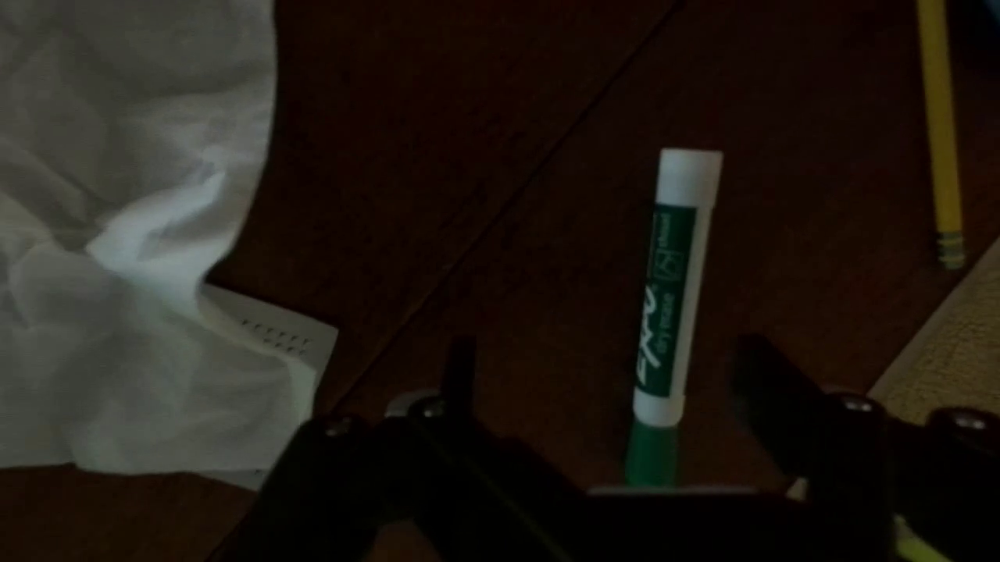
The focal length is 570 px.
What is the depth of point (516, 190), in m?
0.184
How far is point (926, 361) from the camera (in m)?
0.220
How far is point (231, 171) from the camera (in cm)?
15.4
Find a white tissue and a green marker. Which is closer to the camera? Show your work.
White tissue: pixel (140, 312), depth ≈ 16.1 cm
Green marker: pixel (674, 304), depth ≈ 18.5 cm
Compare the depths: 16.1 < 18.5
Answer: white tissue
